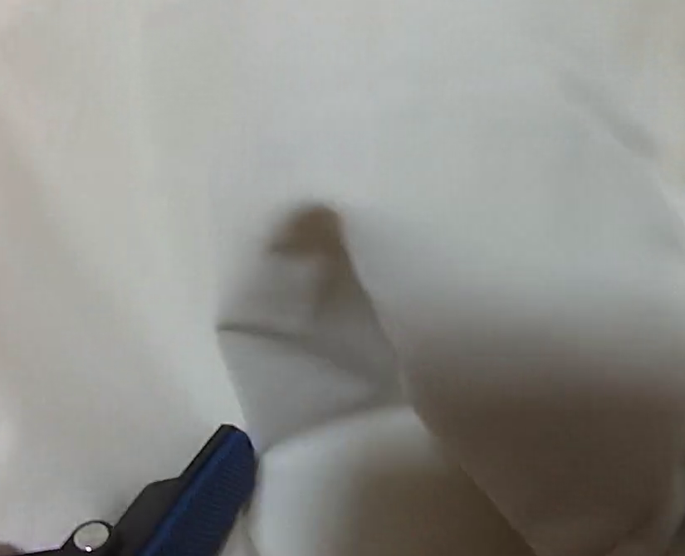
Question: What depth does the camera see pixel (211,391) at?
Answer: 118 mm

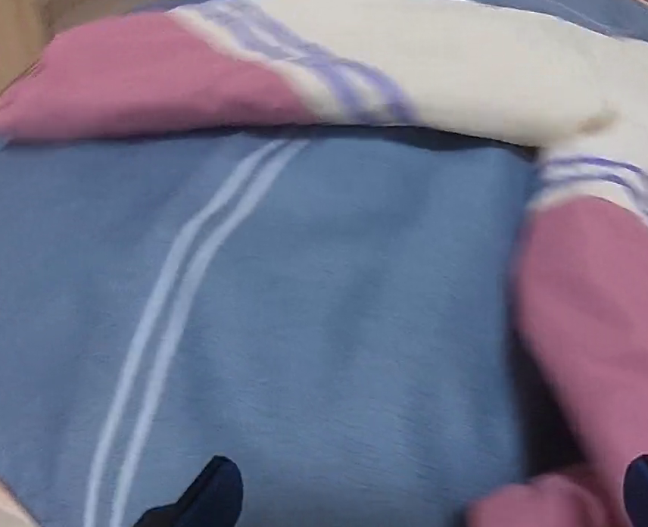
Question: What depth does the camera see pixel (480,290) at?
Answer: 213 mm

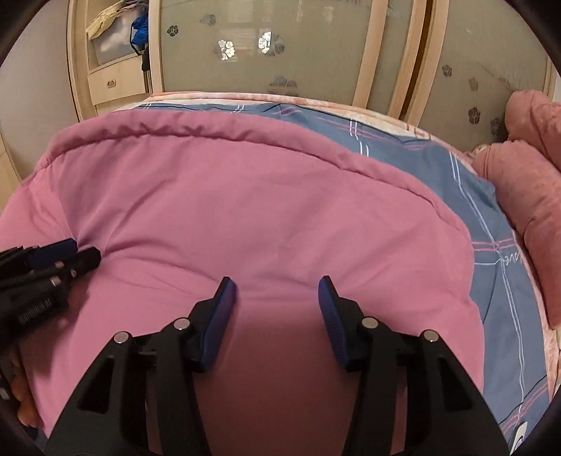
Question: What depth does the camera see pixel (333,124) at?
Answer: 462 mm

